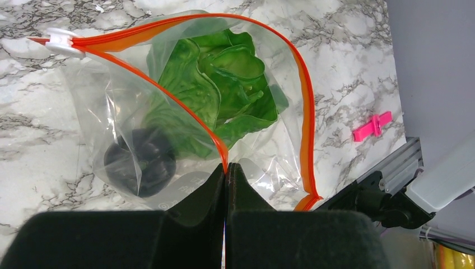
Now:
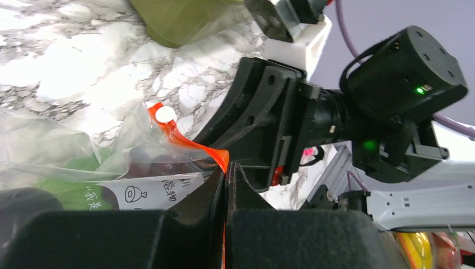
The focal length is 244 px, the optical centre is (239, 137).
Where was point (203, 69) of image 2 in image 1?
[295, 11]
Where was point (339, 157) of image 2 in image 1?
[407, 148]
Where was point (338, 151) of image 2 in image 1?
[407, 141]
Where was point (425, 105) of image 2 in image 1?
moved
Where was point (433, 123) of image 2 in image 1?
out of view
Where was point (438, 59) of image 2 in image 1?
out of view
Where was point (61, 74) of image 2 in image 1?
out of view
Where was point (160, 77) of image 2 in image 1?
[250, 9]
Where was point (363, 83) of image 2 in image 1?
moved
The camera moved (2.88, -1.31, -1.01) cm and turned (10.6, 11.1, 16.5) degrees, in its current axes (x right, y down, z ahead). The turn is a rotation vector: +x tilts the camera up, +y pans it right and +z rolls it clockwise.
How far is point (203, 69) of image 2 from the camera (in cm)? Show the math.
Match in image 1: (295, 11)
Lens distortion: small
With the camera's turn undone = (295, 11) rotated by (-10.6, -11.1, -16.5) degrees = (217, 61)
Parallax in x = 217 − 203 = 14 px
Pixels from centre = 217 − 239 = -22 px
Depth = (focal length × move right − pixels from centre × move ahead) / parallax = (244 × 2.88 − (-22) × (-1.01)) / 14 = (702.72 − 22.22) / 14 = 680.5 / 14 = 48.6 cm
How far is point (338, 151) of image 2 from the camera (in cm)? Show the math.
Match in image 1: (407, 141)
Lens distortion: small
With the camera's turn undone = (407, 141) rotated by (-10.6, -11.1, -16.5) degrees = (347, 146)
Parallax in x = 347 − 338 = 9 px, too small to triangulate
Estimated depth ≈ 76.2 cm
